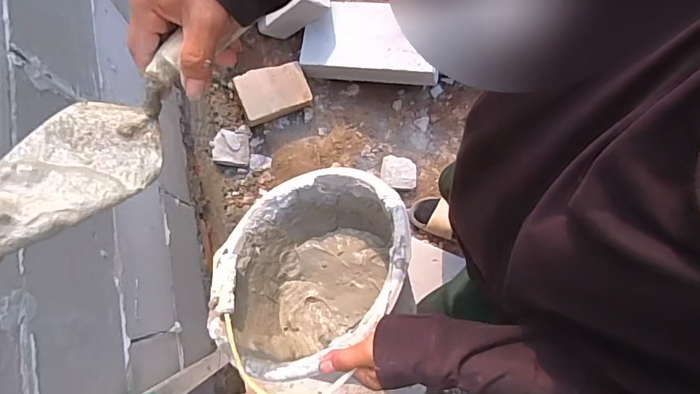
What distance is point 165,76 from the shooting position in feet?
1.104

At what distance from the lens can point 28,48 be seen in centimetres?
52.8

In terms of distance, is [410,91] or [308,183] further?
[410,91]

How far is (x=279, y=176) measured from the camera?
1.299 metres

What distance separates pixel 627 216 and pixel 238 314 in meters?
0.445

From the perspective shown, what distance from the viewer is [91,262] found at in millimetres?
614

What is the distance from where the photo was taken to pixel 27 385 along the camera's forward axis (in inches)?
17.20

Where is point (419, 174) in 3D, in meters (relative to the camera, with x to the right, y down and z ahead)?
(0.209, -0.067, 1.350)

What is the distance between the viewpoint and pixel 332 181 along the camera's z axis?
0.643m

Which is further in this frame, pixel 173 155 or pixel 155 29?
pixel 173 155

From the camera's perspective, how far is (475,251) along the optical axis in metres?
0.549

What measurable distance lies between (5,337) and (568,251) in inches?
19.57

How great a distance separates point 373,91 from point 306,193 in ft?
2.643

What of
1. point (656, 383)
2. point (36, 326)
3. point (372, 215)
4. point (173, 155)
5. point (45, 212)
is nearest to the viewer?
point (656, 383)

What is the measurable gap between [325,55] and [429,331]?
3.376ft

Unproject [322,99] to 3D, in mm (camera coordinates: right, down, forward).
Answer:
(-83, -300, 1378)

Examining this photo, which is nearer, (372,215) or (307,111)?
(372,215)

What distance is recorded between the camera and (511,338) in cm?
41.0

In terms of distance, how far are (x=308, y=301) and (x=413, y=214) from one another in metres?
0.707

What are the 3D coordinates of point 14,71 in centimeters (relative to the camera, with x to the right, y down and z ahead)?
(-37.6, -14.0, 50.1)

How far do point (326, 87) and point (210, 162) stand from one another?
0.421 metres

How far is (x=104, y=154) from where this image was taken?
1.121 feet

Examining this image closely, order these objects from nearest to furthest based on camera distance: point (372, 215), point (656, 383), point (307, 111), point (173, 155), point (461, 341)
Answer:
1. point (656, 383)
2. point (461, 341)
3. point (372, 215)
4. point (173, 155)
5. point (307, 111)
